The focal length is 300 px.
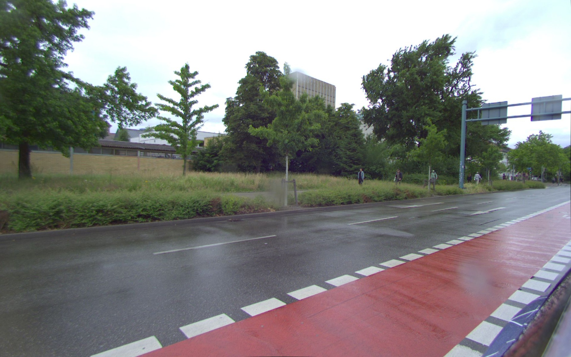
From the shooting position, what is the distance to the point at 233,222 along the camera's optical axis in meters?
9.99

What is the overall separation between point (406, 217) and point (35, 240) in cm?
1097

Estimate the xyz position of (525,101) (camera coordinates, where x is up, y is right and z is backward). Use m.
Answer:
(5.49, 18.97, -22.98)

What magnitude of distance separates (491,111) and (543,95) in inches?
132

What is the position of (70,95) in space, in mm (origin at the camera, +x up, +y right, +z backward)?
(4023, -11021, -15402)

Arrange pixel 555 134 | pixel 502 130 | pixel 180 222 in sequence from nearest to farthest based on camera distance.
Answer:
pixel 180 222
pixel 502 130
pixel 555 134

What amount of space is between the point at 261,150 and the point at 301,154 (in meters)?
14.8

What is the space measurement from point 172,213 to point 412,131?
3662 centimetres

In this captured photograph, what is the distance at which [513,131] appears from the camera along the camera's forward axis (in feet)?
153

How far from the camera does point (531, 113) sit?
22.7 m

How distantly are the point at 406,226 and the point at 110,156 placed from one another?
2605 centimetres

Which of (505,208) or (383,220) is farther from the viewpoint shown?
(505,208)

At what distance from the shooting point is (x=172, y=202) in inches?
383

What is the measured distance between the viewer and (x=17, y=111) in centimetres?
1535

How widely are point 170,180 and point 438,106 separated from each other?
104ft

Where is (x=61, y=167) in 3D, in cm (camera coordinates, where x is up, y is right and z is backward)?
(60, -1783, -2390)

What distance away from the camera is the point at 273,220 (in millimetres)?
9632

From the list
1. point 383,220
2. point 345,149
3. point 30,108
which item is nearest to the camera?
point 383,220

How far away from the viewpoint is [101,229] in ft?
25.2

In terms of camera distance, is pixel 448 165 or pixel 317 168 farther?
pixel 448 165

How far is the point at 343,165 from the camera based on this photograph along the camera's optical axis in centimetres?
3324

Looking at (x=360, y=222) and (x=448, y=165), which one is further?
(x=448, y=165)

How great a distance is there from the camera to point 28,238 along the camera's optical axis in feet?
22.1
